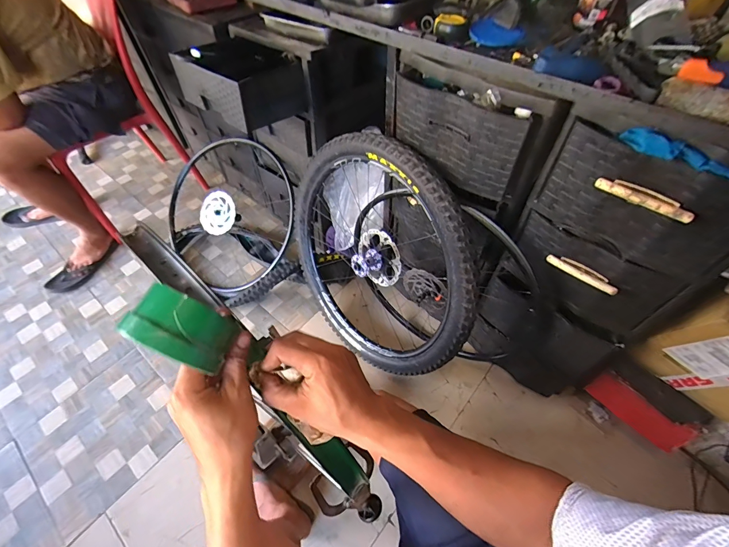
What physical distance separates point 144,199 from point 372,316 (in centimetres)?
133.0

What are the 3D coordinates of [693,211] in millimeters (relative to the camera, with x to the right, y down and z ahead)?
(507, -96, 533)

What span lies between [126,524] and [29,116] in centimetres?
124.1

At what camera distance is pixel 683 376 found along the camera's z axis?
2.663ft

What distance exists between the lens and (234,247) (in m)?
1.541

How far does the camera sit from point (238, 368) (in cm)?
34.0

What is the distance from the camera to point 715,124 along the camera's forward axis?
1.558ft

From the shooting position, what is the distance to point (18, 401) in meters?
1.135

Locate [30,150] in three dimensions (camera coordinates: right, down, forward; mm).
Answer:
(-1068, -395, 1110)

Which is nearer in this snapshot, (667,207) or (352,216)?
(667,207)

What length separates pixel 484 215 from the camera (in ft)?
2.527

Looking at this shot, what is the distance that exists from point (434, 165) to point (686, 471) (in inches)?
42.12

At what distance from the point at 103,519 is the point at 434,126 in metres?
1.313

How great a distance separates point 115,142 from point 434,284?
2.142 meters

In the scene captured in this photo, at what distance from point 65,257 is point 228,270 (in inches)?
29.22

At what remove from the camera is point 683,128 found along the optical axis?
48.5cm

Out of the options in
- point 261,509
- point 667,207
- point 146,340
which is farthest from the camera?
point 261,509

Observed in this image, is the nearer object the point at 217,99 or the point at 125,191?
the point at 217,99

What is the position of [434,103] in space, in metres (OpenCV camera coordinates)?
(0.139, -0.340, 0.692)

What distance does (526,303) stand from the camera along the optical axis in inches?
33.35

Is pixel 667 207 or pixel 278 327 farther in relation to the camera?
pixel 278 327

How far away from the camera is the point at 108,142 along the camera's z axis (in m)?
2.023

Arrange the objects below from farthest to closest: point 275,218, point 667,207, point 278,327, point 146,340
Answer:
point 275,218, point 278,327, point 667,207, point 146,340
